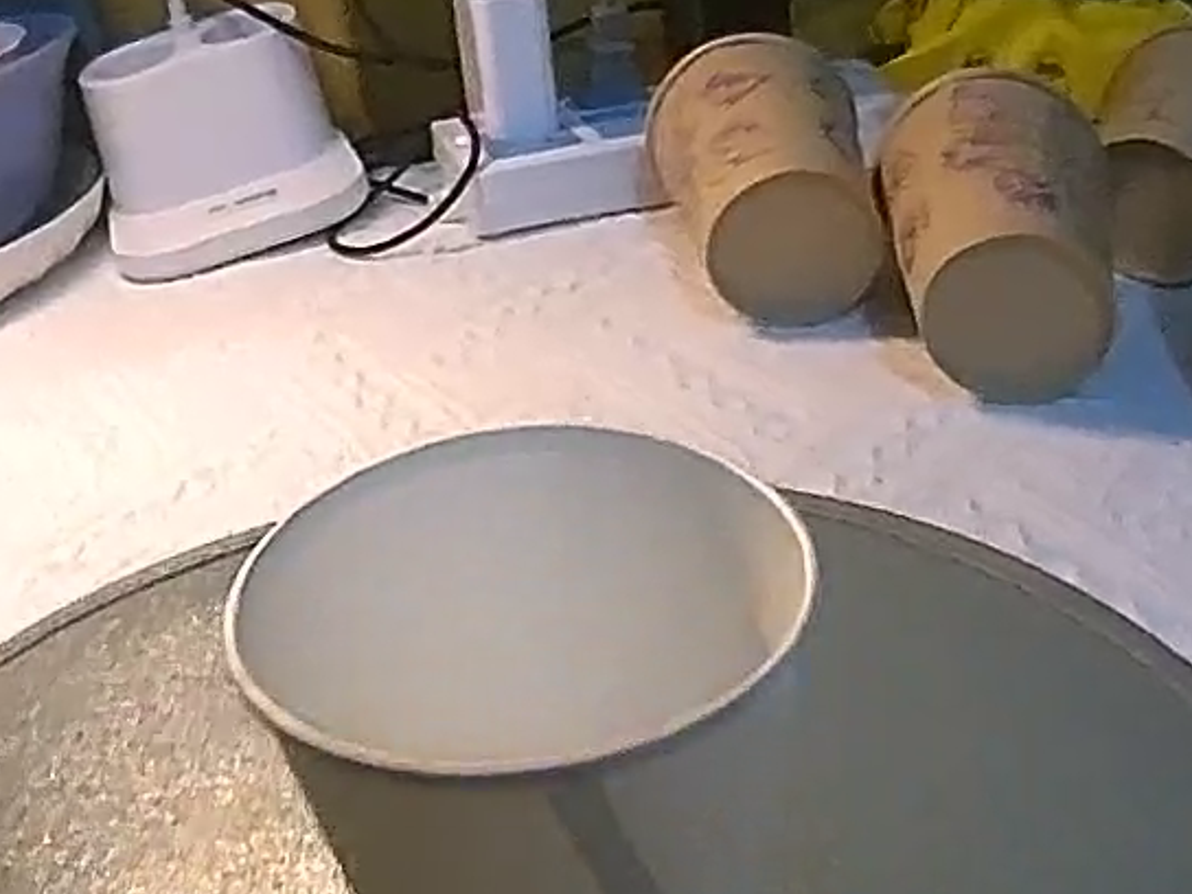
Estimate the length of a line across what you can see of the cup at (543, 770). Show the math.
Physical size ≈ 5.8 cm
Endpoints: (261, 726), (769, 806)
Apparent size = √((769 − 261)² + (806 − 726)²) = 514 px
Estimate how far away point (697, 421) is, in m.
0.352
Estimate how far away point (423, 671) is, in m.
0.190
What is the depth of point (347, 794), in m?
0.146
